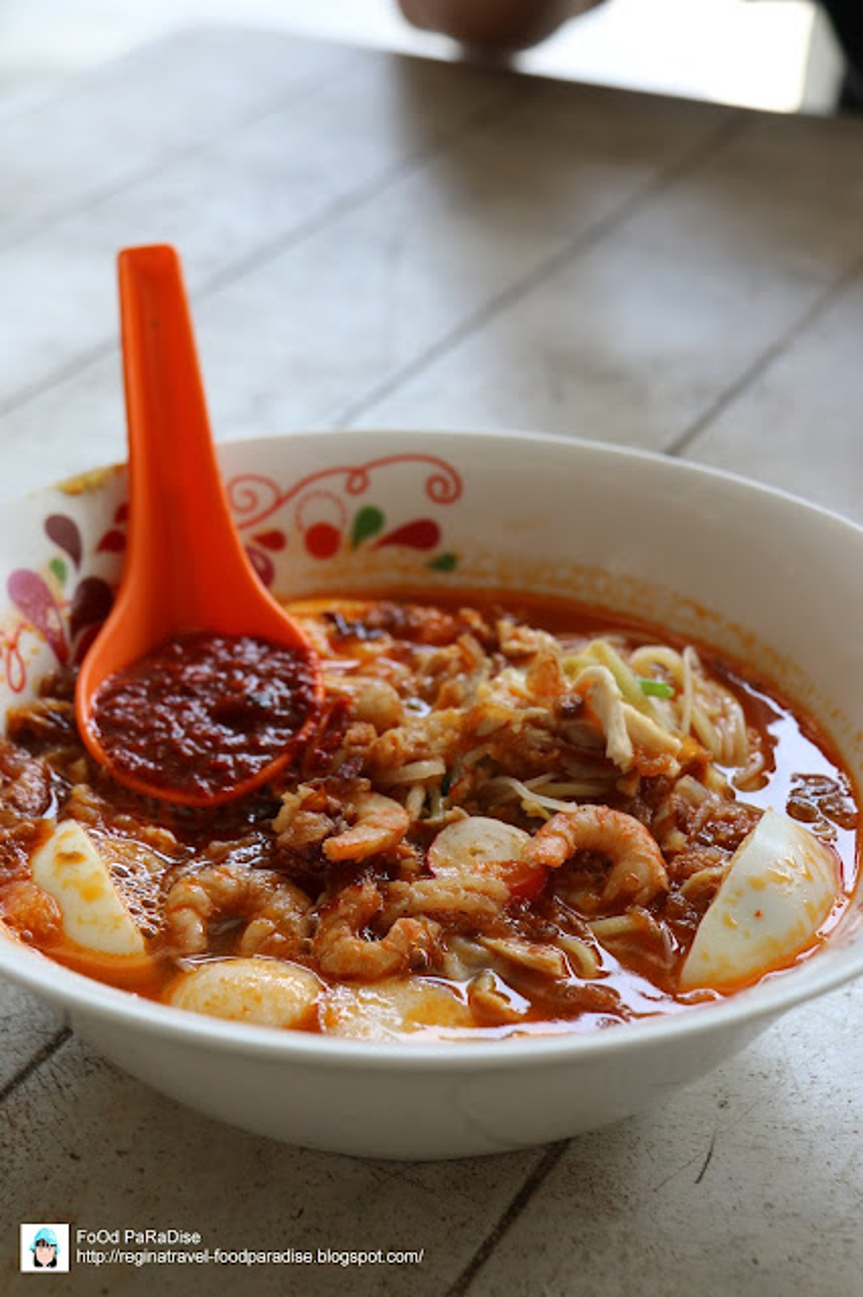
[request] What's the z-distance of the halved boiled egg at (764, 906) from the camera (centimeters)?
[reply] Approximately 39.9 centimeters.
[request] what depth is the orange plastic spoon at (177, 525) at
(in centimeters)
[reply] I'd say 47.6 centimeters.
